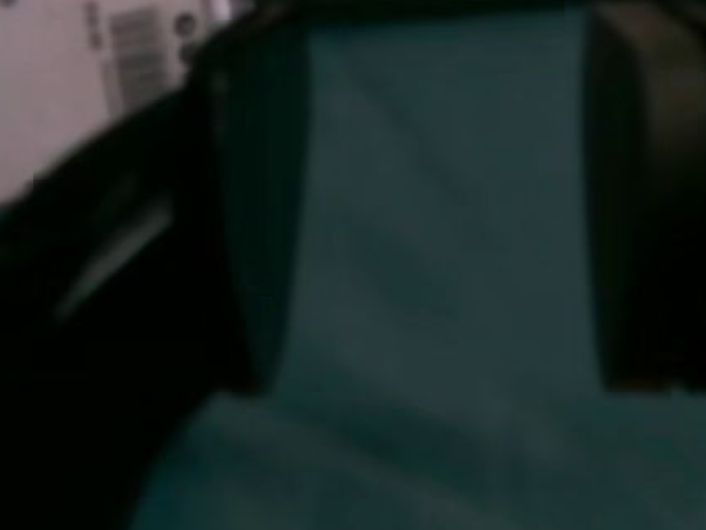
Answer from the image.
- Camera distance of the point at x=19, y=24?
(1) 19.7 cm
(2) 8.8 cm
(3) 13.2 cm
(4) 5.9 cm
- 1
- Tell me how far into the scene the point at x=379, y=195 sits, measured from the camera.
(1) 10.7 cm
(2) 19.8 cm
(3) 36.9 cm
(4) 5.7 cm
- 2
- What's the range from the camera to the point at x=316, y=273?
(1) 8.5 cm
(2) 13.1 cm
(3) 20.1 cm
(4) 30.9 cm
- 3
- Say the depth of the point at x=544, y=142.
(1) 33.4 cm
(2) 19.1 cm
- 2
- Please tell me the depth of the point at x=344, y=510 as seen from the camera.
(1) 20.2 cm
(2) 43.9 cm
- 1
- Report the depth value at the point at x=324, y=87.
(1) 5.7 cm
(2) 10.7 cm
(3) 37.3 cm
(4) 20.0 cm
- 4
